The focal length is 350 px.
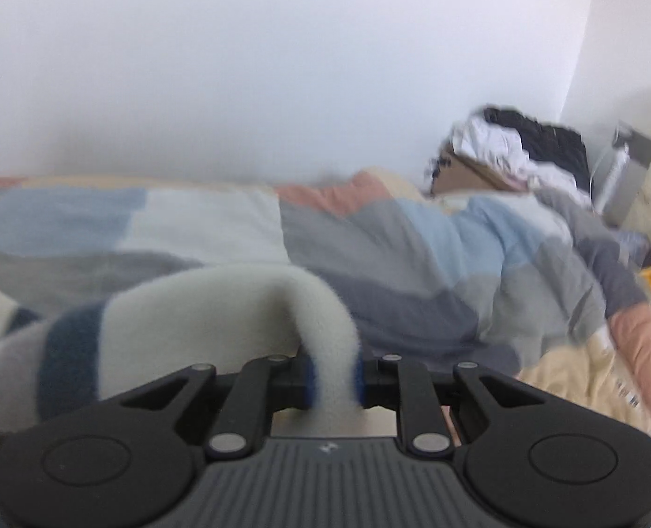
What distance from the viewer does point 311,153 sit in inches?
34.30

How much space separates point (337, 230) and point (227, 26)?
0.617 meters

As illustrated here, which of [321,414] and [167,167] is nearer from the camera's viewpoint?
[321,414]

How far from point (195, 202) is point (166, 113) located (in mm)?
516

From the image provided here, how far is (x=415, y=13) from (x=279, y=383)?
941 mm

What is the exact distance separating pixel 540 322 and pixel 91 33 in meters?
1.017

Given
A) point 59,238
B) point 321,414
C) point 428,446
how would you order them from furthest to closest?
1. point 59,238
2. point 321,414
3. point 428,446

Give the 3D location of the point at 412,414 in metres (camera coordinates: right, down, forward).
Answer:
(0.018, 0.032, 0.066)

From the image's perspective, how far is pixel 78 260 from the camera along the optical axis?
261 millimetres

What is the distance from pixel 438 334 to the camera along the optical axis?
0.885 feet

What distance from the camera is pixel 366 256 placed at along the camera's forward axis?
0.335 meters

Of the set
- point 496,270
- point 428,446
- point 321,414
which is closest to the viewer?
point 428,446

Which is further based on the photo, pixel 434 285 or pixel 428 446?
pixel 434 285

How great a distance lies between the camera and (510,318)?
0.304m

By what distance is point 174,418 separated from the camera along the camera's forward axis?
0.200 feet

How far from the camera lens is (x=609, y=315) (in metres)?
0.351

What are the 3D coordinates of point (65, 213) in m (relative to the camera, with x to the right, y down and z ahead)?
(-0.301, -0.057, 0.313)

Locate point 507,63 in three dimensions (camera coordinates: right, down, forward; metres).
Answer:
(0.564, -0.624, 0.828)

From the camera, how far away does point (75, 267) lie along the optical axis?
0.254m

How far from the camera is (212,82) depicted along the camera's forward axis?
0.700 metres

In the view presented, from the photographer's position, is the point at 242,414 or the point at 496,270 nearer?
the point at 242,414

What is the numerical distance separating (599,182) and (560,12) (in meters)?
0.614
